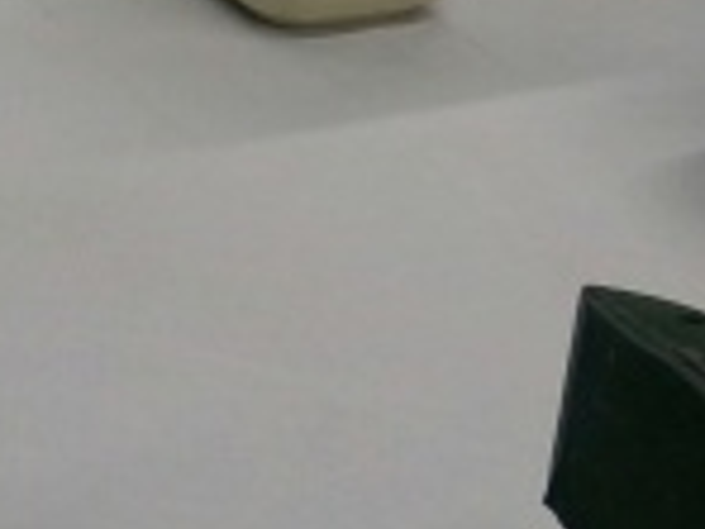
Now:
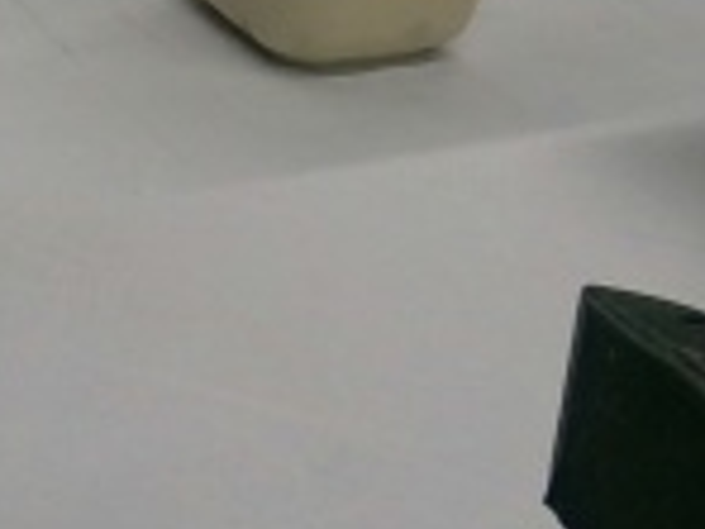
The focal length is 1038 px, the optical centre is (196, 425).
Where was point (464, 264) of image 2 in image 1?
[455, 226]
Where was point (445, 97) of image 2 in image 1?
[433, 58]
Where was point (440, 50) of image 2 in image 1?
[426, 9]
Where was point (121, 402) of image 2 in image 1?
[112, 370]
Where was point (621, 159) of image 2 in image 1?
[611, 118]
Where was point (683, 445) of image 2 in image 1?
on the gripper
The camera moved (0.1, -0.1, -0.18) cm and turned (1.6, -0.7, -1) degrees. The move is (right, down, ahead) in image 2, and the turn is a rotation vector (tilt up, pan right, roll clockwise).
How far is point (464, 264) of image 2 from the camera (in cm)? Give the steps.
Same point in image 1: (455, 226)
Lens distortion: small
With the camera's turn undone = (455, 226) rotated by (-1.6, 0.7, 1) degrees = (470, 260)
Parallax in x = 470 - 464 = 6 px, too small to triangulate
Depth ≈ 25.3 cm
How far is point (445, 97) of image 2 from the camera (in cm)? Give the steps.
Same point in image 1: (433, 58)
Lens distortion: small
With the camera's turn undone = (433, 58) rotated by (-1.6, 0.7, 1) degrees = (450, 94)
Parallax in x = 450 - 445 = 5 px, too small to triangulate
Depth ≈ 32.3 cm
